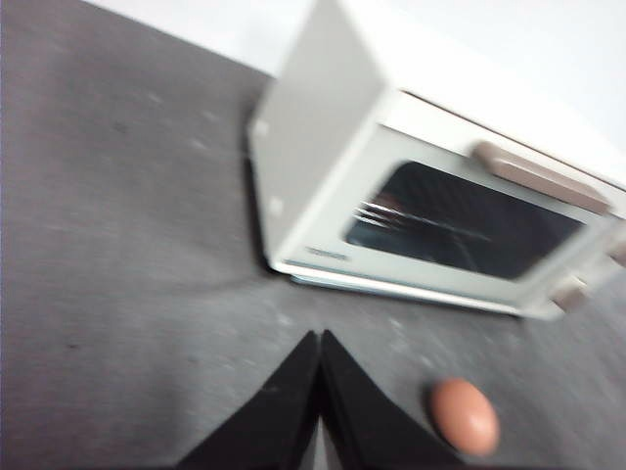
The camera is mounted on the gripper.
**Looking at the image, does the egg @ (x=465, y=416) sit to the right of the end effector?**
yep

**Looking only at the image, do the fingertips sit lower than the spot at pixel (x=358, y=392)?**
nope

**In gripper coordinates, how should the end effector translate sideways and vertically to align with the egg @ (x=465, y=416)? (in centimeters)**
11 to the right, 18 down

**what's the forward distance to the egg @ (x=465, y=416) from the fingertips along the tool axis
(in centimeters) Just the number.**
17

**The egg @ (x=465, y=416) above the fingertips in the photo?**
nope

